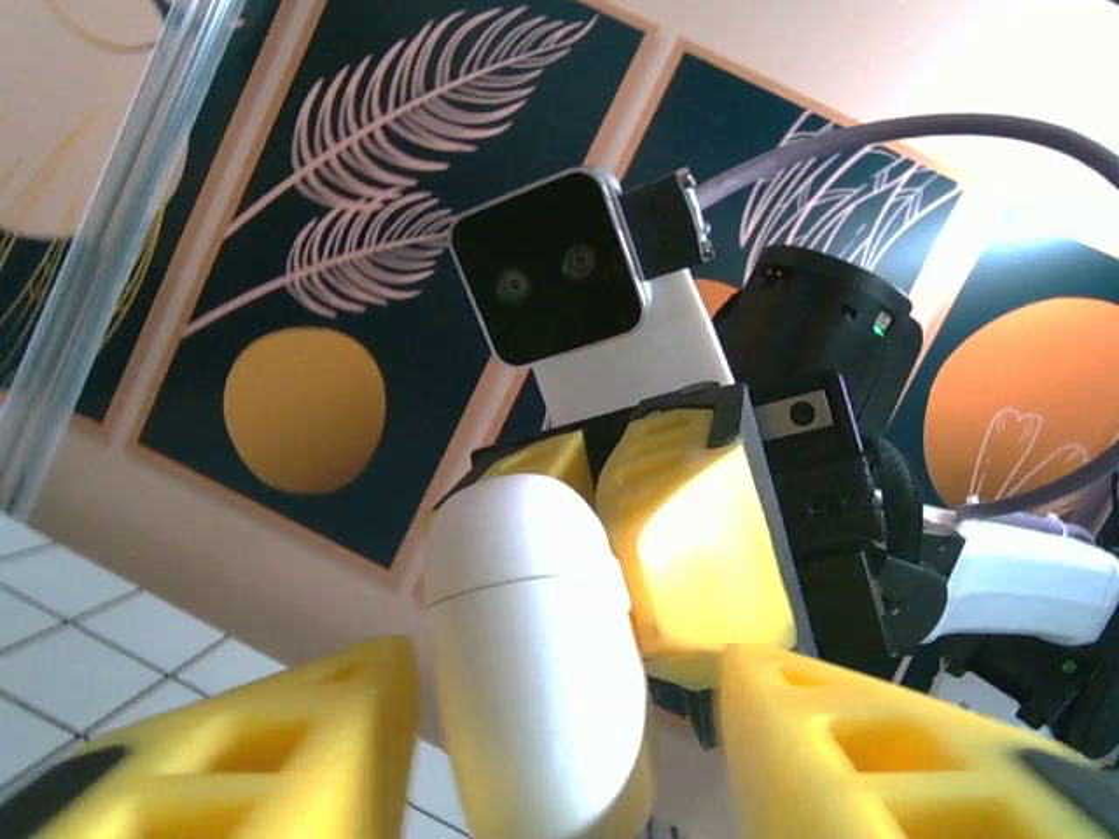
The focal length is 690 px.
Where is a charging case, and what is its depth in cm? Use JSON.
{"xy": [525, 665], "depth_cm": 7.7}
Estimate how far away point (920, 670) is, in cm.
70.8
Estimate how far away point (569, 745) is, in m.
0.075
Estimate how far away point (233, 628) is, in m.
0.742
